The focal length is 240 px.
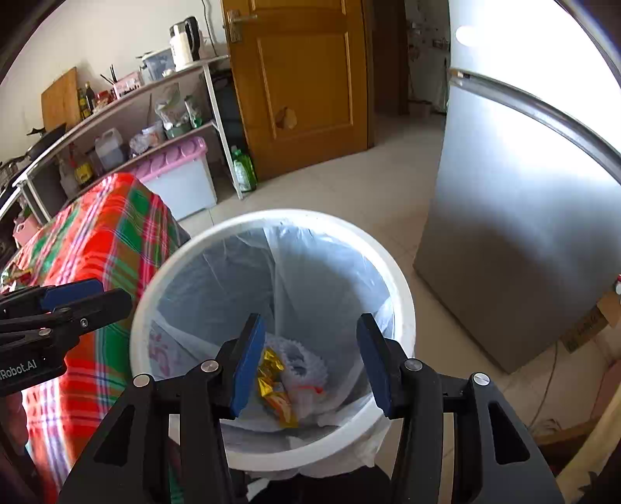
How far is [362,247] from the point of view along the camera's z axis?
213 mm

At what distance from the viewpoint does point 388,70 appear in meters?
1.799

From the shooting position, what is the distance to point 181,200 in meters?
1.020

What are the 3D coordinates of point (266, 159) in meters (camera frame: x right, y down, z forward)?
(-0.223, -0.539, 1.173)

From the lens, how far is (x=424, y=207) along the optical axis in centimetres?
100.4

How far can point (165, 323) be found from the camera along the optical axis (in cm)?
20.3

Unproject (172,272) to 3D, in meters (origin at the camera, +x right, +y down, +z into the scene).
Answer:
(-0.139, 0.012, 0.217)

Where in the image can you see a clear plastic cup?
[303,365]

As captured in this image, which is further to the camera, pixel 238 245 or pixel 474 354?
pixel 474 354

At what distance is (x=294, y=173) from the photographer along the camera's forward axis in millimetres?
1280

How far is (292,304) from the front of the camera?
0.307m

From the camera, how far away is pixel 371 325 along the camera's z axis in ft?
0.344

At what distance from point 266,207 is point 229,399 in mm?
1084

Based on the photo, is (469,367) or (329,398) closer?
(329,398)

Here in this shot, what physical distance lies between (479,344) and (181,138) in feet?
5.149

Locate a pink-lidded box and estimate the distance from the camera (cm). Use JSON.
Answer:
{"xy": [174, 170], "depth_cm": 89.4}

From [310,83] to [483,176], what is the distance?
1.033 m

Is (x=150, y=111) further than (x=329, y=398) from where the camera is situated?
Yes

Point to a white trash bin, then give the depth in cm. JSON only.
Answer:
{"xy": [280, 216], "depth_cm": 25.3}

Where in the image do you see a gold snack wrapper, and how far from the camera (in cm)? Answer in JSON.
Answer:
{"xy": [273, 383], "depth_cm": 27.9}

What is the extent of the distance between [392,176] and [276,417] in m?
1.267
